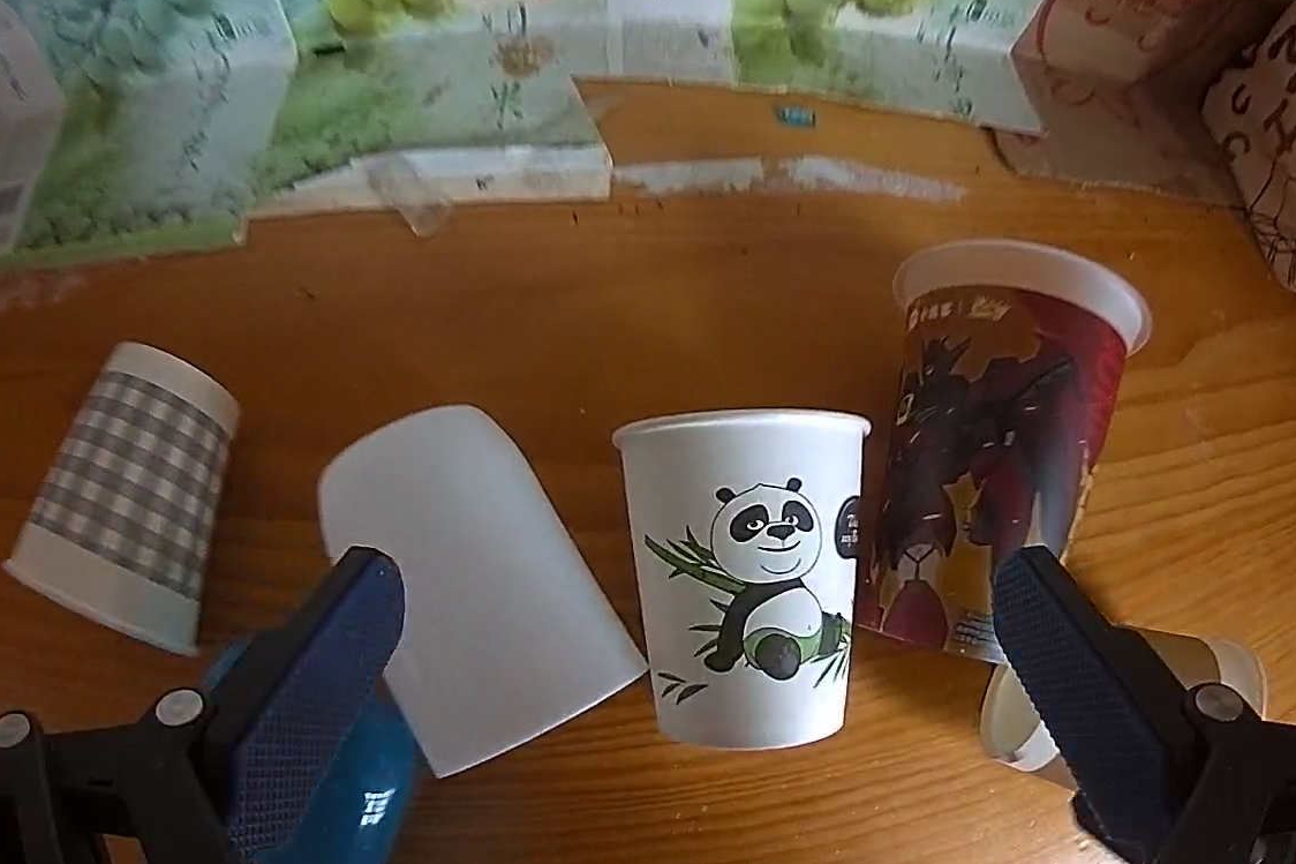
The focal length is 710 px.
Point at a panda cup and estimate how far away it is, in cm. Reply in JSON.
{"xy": [748, 576], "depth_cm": 16.2}
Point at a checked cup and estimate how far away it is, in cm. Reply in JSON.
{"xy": [133, 509], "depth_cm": 15.1}
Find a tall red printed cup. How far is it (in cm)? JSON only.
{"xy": [1008, 457], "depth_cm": 17.6}
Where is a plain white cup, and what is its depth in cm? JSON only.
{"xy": [471, 583], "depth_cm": 16.2}
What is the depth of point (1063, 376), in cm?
17.8
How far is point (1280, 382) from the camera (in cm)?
28.5
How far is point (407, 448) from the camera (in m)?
0.175
